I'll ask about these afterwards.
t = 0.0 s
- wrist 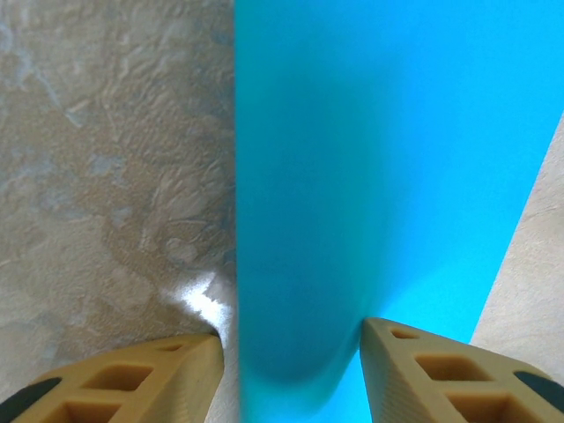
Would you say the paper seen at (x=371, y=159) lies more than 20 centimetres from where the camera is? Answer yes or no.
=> No
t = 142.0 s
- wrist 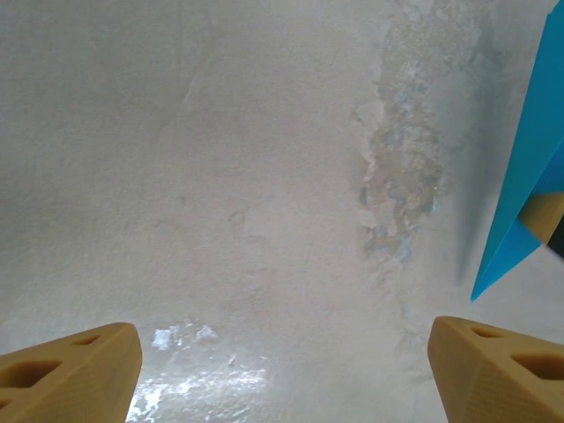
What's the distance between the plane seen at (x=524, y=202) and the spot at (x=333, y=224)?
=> Roughly 13.1 centimetres
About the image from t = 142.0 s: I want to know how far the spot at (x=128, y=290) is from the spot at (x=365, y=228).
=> Roughly 13.6 centimetres
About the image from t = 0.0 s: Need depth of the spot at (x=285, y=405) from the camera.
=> Roughly 10.5 centimetres
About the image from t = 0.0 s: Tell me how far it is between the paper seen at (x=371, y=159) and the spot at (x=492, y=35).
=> Roughly 3.4 centimetres
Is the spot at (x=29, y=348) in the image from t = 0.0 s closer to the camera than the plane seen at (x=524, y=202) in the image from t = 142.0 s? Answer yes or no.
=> Yes
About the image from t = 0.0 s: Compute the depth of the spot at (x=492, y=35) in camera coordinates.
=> Roughly 6.9 centimetres
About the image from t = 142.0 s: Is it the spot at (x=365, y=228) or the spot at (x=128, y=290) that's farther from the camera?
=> The spot at (x=365, y=228)
